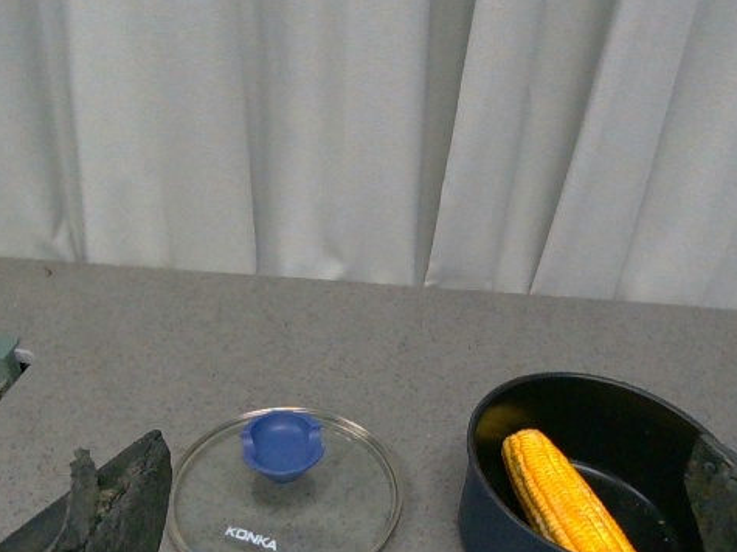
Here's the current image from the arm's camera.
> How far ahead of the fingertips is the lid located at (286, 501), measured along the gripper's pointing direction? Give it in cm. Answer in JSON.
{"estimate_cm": 25}
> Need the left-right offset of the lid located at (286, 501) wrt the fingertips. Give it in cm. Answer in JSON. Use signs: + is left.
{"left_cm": 7}
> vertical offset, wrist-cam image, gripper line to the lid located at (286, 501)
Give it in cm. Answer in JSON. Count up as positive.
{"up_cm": -25}
